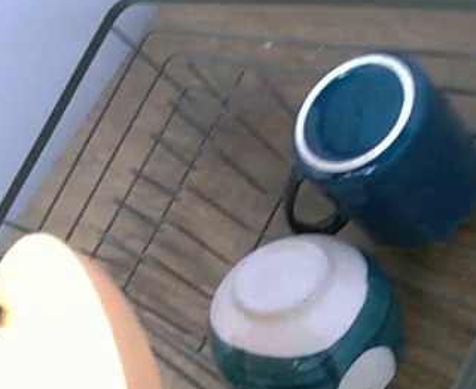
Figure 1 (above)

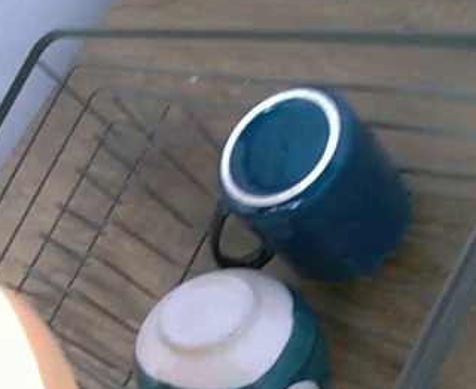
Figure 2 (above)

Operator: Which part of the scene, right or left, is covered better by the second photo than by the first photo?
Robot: right
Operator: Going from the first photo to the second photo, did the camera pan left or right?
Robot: right
